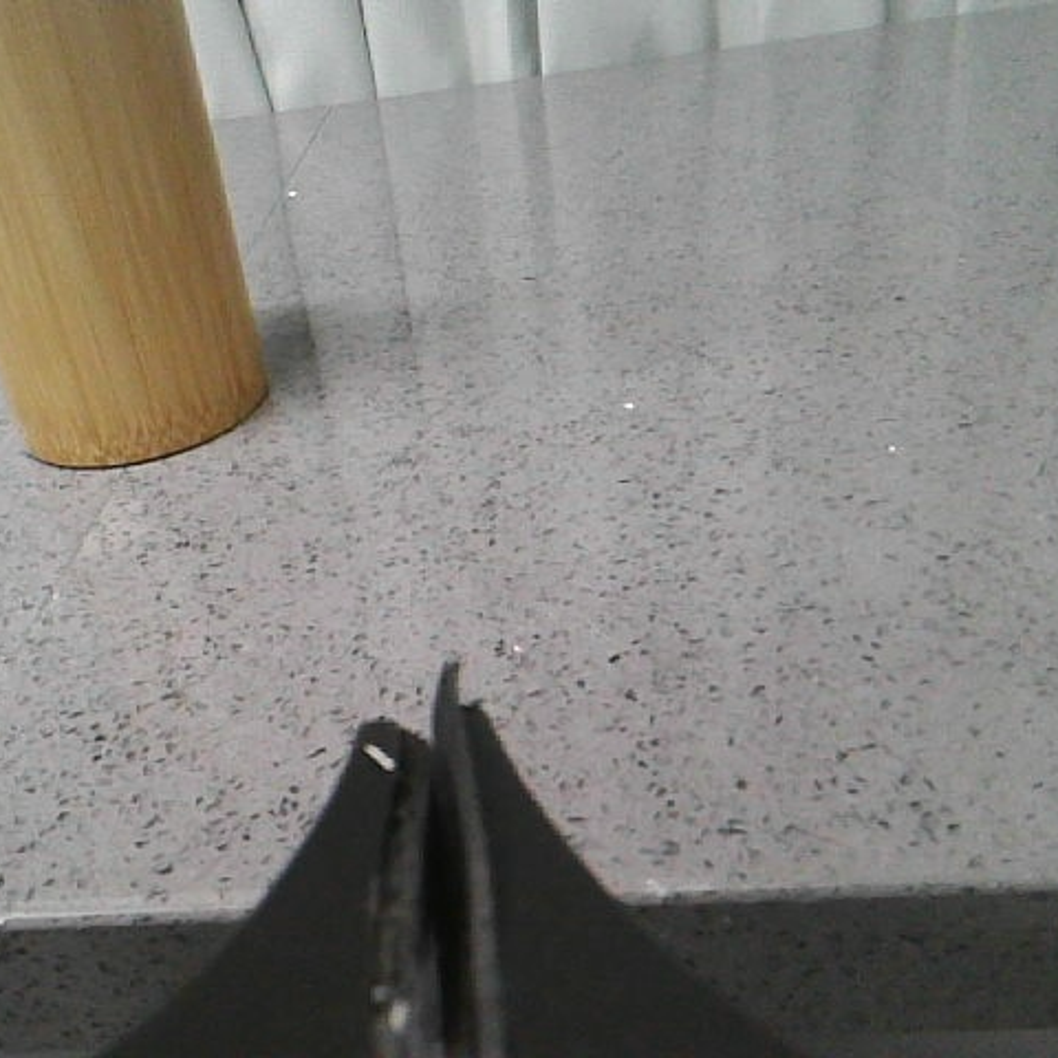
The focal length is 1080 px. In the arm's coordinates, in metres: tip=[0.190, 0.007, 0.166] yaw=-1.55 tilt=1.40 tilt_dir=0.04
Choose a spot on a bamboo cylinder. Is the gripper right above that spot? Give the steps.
Bamboo cylinder: at (93, 223)
Spot straight below the gripper: below the picture
Error right in the picture: about -0.083 m
Error up in the picture: about 0.201 m
Picture right, in the arm's axes = (cos(yaw), sin(yaw)) = (cos(-1.55), sin(-1.55)) = (0.021, -1.000)
Picture up, in the arm's axes = (-sin(yaw), cos(yaw)) = (1.000, 0.021)
Move = error right * picture right + error up * picture up = -0.083 * (0.021, -1.000) + 0.201 * (1.000, 0.021) = (0.199, 0.087) m
Target = tip + move = (0.190, 0.007) + (0.199, 0.087) = (0.389, 0.094) m
Distance to move = sqrt(0.199^2 + 0.087^2) = 0.217 m
Lined up (within 0.02 m)? 0.217 >= 0.02, so no
